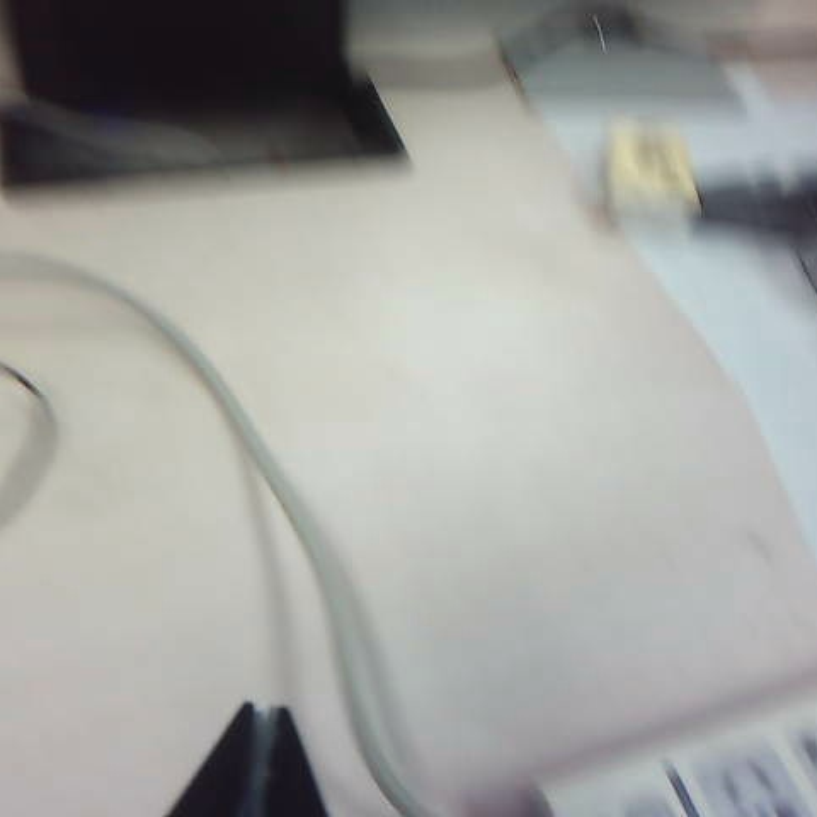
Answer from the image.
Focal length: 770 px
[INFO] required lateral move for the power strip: right
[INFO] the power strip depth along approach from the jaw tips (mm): 123
